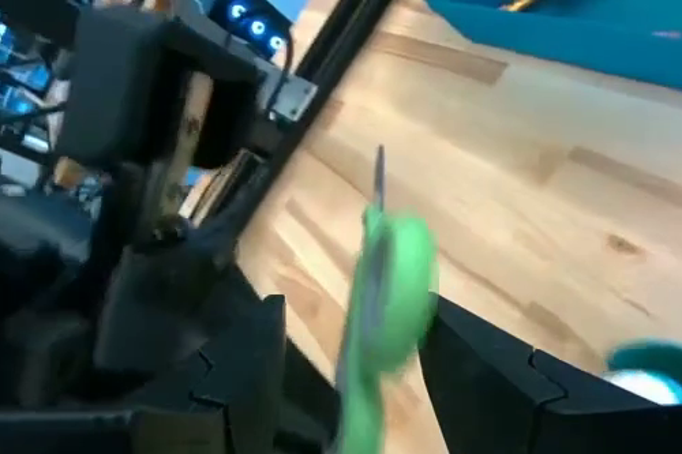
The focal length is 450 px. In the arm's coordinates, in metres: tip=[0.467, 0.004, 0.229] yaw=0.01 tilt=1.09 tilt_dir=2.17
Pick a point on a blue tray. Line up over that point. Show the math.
Blue tray: pixel (678, 45)
Where the gripper would land: (630, 399)
Offset right in the image ~ 0.085 m
Offset up in the image ~ 0.171 m
Image right, in the arm's axes = (cos(yaw), sin(yaw)) = (cos(0.01), sin(0.01)) = (1.000, 0.010)
Image up, in the arm's axes = (-sin(yaw), cos(yaw)) = (-0.010, 1.000)
Move = offset right * image right + offset up * image up = 0.085 * (1.000, 0.010) + 0.171 * (-0.010, 1.000) = (0.083, 0.172) m
Target = tip + move = (0.467, 0.004) + (0.083, 0.172) = (0.550, 0.176) m
Length of the move = sqrt(0.083**2 + 0.172**2) = 0.191 m
Lined up before the move (within 0.02 m)? 0.191 >= 0.02, so no
